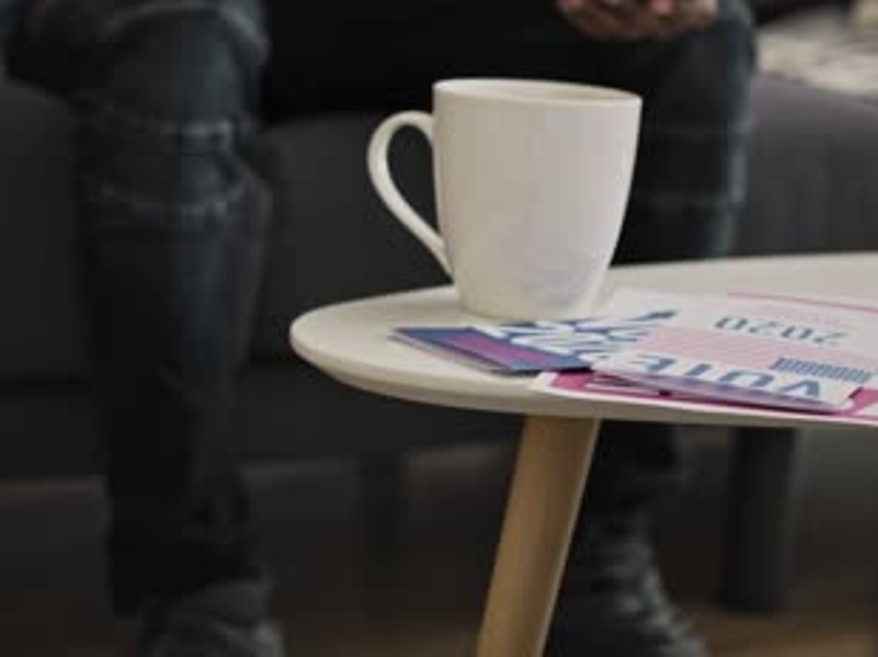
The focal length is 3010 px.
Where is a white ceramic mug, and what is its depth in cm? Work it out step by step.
Pixel: (521, 189)
Endpoints: (495, 81), (549, 317)
Apparent size = √((549 − 495)² + (317 − 81)²) = 242 px
Physical size ≈ 11.0 cm
Depth = focal length × physical size ÷ apparent size = 3010 × 11.0 ÷ 242 = 136.8 cm
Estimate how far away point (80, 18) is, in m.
1.72
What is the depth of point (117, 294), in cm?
169.9
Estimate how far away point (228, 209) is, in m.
1.73
